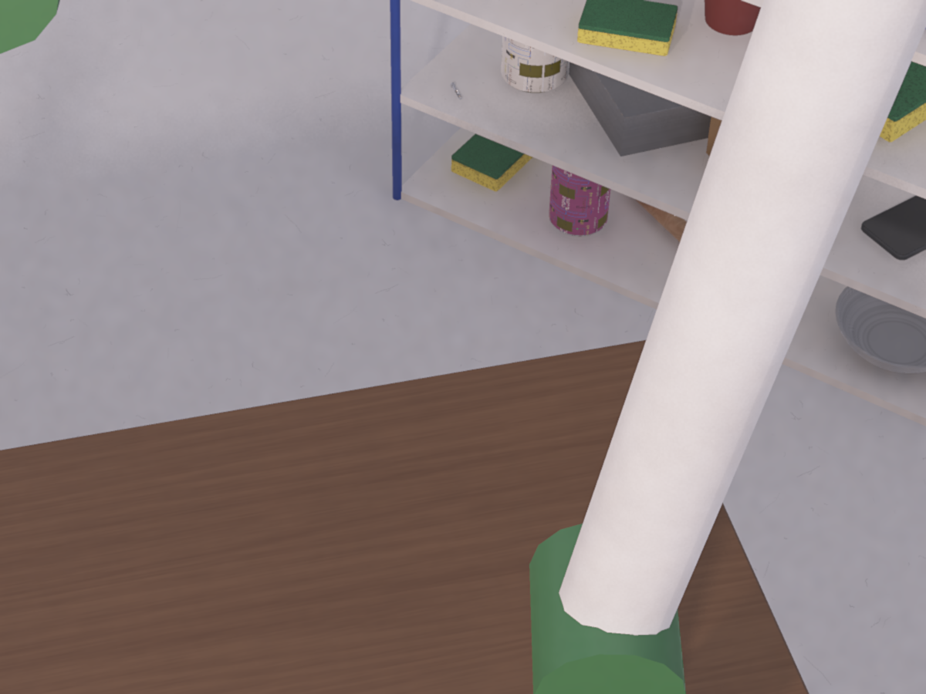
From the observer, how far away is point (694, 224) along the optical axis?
0.565m

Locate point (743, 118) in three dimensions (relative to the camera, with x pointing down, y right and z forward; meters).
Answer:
(-0.067, 0.082, 0.528)

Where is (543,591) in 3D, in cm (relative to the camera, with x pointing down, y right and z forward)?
(9.7, 3.2, 72.0)

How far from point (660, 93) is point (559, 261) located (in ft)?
1.054

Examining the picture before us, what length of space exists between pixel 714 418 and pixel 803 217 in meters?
0.091

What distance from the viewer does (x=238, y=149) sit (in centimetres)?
238.6

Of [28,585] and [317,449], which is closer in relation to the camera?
[28,585]

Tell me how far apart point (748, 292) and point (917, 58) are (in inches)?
50.58

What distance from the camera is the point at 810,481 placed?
2004mm

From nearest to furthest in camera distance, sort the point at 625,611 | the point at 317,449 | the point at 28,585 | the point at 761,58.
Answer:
the point at 761,58 < the point at 625,611 < the point at 28,585 < the point at 317,449

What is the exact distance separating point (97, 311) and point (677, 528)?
5.300 feet

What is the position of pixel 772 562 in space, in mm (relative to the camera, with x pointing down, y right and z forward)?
(228, 327, 1925)

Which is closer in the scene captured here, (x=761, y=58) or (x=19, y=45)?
(x=761, y=58)

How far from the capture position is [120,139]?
239.6cm

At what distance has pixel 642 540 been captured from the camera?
0.650m

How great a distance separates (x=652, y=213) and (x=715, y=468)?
167.1cm

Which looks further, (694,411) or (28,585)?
(28,585)

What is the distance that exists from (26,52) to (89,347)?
0.596m

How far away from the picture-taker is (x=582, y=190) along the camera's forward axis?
2.203 metres

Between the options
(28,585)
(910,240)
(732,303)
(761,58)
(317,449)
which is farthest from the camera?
(910,240)

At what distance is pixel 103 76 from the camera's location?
8.171ft

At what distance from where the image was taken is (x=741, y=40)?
80.03 inches

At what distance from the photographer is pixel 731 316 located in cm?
56.9
